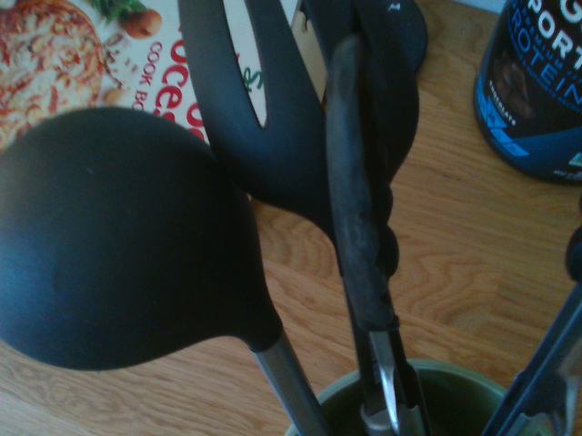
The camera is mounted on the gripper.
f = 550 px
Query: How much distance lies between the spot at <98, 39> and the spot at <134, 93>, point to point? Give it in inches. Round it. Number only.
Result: 2
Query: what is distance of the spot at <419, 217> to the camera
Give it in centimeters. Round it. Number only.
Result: 38
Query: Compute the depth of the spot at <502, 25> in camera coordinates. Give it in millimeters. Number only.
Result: 317
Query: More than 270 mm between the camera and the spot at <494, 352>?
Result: yes
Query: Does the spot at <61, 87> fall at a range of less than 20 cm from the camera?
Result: no
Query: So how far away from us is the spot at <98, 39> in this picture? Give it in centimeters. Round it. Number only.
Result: 39
